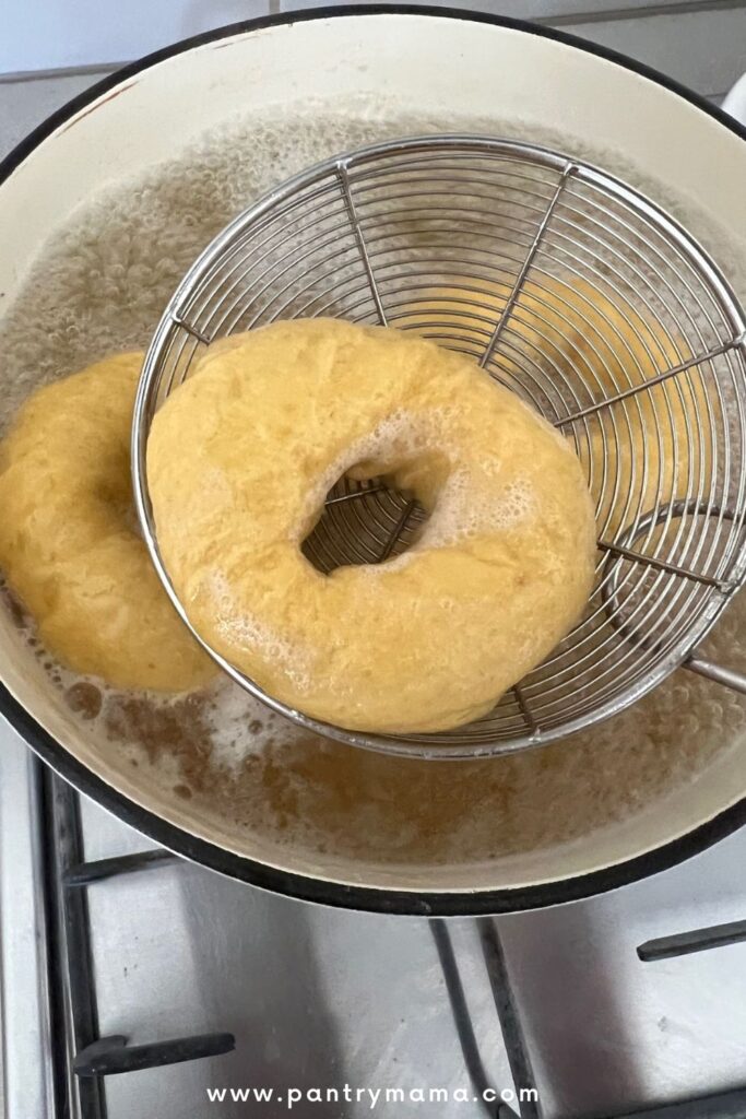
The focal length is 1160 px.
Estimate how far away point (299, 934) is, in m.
0.31
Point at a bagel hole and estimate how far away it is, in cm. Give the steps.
Position in the image: (364, 523)
Edge pixels: (302, 552), (417, 501)
Size in the image = √((417 - 302)² + (552 - 501)²) = 126 px
Real size ≈ 3.4 cm
Distance = focal length × real size / size in the image = 1160 × 3.4 / 126 = 31.3 cm
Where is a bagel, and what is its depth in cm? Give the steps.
Position in the image: (409, 601)
Edge pixels: (167, 403), (559, 638)
Size in the image = √((559 - 167)² + (638 - 403)²) = 457 px
Real size ≈ 9.9 cm
Distance = focal length × real size / size in the image = 1160 × 9.9 / 457 = 25.1 cm
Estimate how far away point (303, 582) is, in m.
0.25
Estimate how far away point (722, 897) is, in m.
0.32
